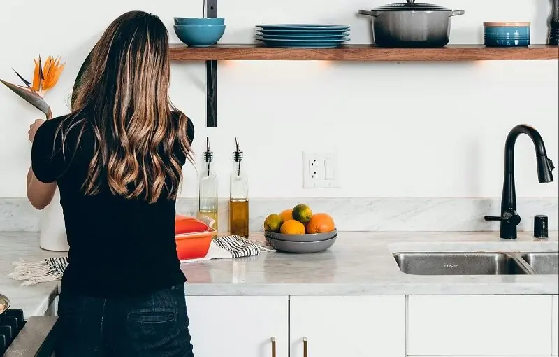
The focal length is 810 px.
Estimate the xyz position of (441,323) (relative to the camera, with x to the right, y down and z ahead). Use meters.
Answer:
(0.41, 0.37, 2.05)

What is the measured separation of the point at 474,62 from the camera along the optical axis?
2574 millimetres

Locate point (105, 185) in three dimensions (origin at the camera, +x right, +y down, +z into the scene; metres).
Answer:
(-0.38, 0.01, 1.74)

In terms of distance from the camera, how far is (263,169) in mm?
2615

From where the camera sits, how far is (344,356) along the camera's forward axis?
81.2 inches

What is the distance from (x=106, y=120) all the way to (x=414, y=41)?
39.3 inches

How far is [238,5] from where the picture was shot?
2562 millimetres

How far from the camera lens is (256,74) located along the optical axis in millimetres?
2572

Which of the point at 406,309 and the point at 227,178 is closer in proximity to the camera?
the point at 406,309

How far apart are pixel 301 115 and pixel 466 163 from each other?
1.83 ft

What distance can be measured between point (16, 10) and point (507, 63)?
1.57 meters

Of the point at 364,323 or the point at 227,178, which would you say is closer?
the point at 364,323

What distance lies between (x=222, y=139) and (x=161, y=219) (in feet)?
2.67

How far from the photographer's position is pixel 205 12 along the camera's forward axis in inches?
101

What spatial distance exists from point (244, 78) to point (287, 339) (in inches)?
35.7

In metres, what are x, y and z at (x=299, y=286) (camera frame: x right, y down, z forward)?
(0.05, 0.27, 2.02)

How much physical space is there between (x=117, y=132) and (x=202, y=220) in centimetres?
74

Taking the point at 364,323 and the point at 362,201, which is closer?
the point at 364,323

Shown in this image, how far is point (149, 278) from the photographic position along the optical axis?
1803 millimetres

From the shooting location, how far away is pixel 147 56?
1774mm

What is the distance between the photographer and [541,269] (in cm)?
236
